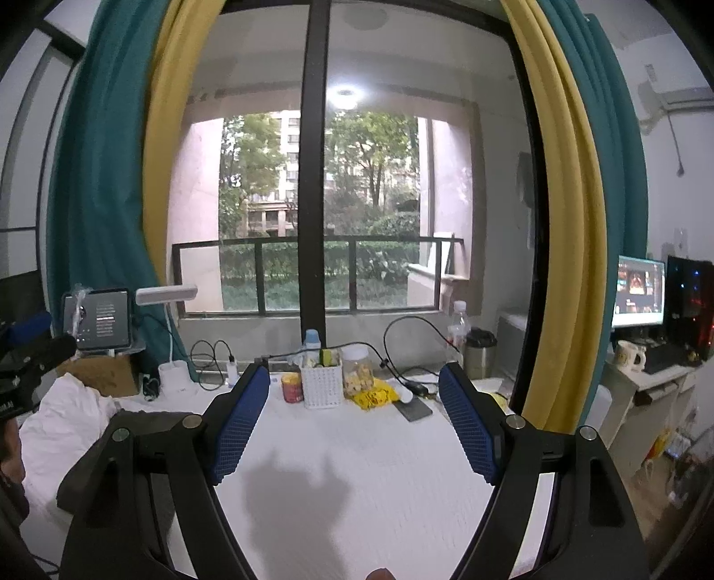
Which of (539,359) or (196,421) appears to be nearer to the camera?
(196,421)

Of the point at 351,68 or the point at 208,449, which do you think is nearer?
the point at 208,449

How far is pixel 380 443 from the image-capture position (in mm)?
492

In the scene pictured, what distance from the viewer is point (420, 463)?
0.424 metres

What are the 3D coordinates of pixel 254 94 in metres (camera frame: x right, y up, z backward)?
(-0.302, 0.598, -0.642)

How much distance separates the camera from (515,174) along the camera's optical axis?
79.9 cm

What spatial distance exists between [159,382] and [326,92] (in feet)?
3.175

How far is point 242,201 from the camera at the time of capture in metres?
0.707

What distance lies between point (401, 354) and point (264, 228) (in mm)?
555

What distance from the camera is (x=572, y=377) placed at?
1.936 feet

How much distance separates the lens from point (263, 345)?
31.25 inches

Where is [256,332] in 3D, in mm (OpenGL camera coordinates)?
(-291, -125, -783)

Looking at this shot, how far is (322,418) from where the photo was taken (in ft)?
1.918

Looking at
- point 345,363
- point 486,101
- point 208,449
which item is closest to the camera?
point 208,449

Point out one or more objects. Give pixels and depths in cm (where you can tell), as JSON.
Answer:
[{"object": "basket", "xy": [321, 386], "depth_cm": 61.4}, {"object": "white cloth", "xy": [67, 415]}, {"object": "desk", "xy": [357, 454], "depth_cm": 46.3}]

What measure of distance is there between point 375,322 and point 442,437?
0.390 metres

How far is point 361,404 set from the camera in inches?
24.39

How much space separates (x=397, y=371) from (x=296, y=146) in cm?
72.5
